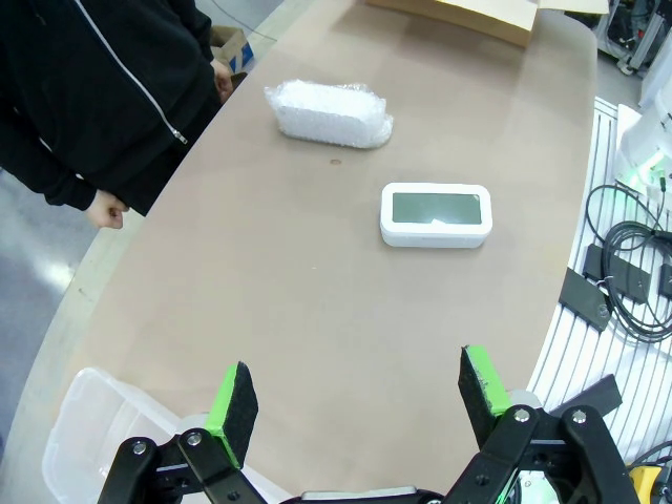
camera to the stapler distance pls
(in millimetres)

No stapler in this image.

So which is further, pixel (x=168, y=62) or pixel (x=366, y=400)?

Pixel (x=168, y=62).

